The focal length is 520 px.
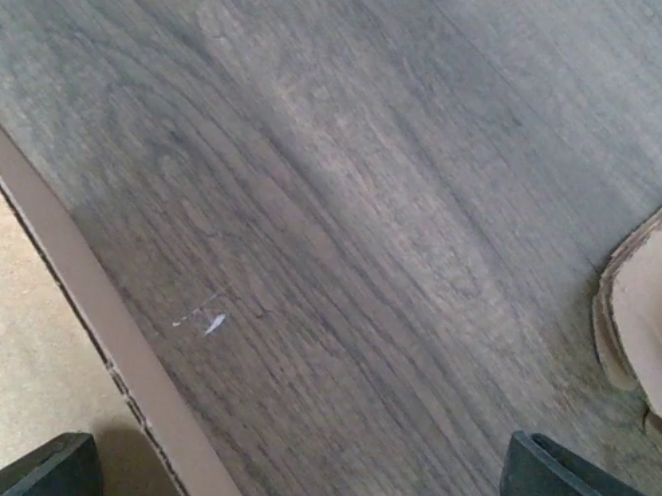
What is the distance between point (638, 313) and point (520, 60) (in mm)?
158

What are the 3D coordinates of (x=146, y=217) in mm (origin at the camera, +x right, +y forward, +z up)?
(-87, 241, 14)

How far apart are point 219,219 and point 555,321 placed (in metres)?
0.18

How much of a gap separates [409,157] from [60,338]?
0.22 m

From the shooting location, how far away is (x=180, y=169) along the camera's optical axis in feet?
0.83

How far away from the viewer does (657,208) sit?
1.031 feet

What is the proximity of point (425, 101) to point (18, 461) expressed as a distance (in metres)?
0.27

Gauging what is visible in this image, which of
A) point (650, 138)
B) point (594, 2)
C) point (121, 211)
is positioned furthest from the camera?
point (594, 2)

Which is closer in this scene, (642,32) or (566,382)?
(566,382)

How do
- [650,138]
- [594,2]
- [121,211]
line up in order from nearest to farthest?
[121,211] → [650,138] → [594,2]

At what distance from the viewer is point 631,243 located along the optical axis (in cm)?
29.5

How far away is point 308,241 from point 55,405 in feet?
0.56

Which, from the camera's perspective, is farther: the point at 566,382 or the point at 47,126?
the point at 566,382

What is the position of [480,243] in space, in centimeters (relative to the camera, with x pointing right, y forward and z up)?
(7.8, 28.0, 0.2)

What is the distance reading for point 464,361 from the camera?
25.9 cm

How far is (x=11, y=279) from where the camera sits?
96mm

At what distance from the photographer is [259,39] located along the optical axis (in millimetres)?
284

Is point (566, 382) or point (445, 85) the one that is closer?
point (566, 382)

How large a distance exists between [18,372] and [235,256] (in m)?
0.15

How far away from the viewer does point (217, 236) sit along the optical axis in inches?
9.72

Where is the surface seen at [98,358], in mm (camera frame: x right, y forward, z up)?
(-45, 96, -21)

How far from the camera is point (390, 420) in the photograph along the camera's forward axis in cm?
24.1

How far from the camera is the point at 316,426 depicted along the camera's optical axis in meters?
0.23
